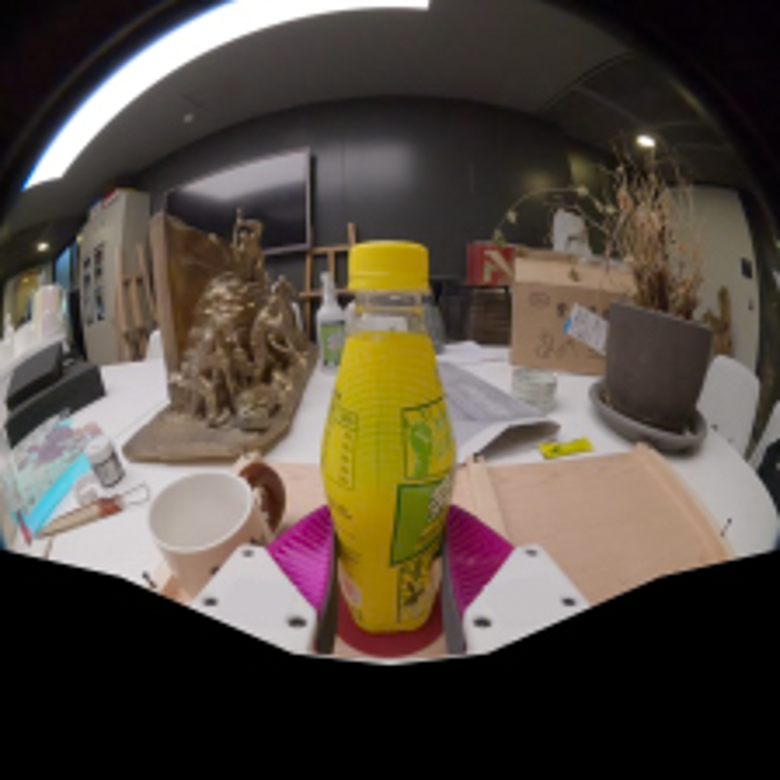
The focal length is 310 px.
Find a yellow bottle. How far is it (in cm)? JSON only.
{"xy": [388, 443], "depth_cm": 9.8}
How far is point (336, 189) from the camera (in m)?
1.98
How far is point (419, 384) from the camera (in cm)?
10.1
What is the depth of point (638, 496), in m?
0.25
